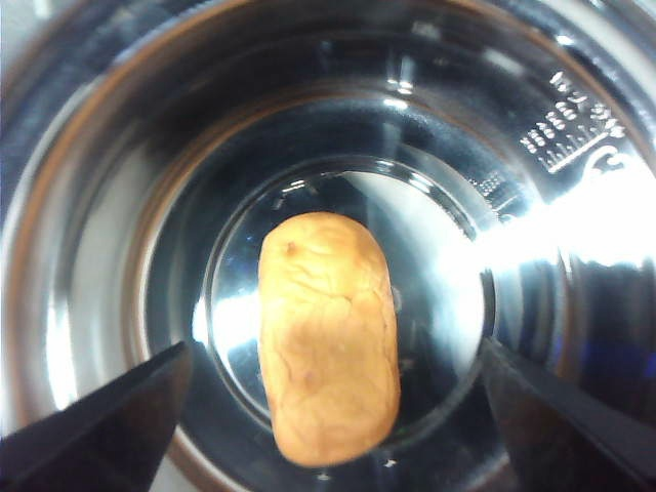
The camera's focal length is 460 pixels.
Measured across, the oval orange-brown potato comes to 4.7 centimeters.
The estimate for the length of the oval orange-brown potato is 8.5 centimeters.
